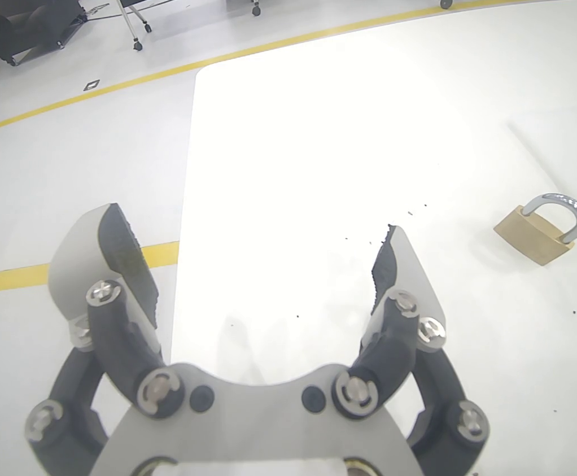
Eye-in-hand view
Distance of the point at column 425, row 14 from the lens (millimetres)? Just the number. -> 1650
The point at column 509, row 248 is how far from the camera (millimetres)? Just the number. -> 236
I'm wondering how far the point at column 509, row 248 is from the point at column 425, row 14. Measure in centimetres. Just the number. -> 215.9
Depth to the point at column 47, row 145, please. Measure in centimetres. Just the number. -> 159.3
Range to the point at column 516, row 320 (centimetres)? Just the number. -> 21.2
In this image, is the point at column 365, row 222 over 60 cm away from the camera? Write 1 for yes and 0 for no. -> 0
